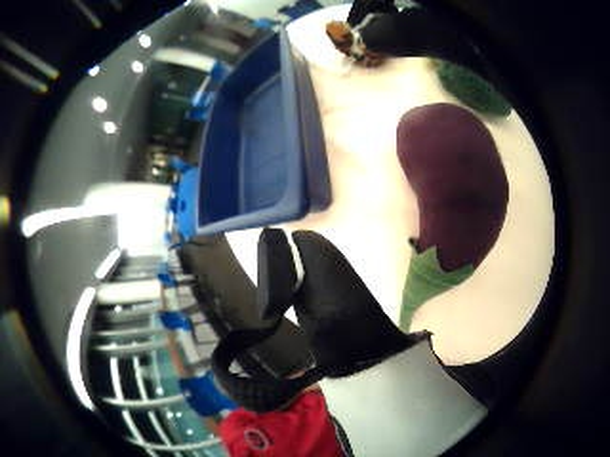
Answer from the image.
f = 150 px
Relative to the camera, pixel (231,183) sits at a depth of 30 cm.
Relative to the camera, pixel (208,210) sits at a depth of 27 cm.
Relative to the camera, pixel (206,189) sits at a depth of 27 cm.
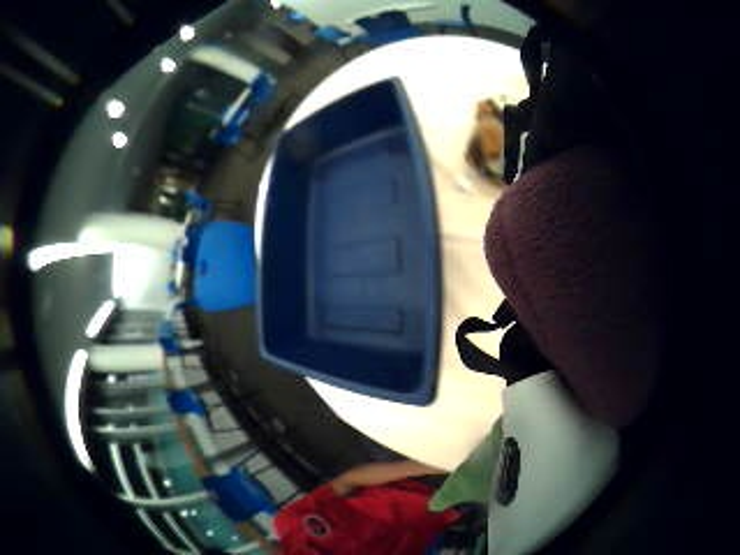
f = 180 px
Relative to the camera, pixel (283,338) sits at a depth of 27 cm.
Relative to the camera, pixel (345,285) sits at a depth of 28 cm.
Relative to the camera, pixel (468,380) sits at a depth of 16 cm.
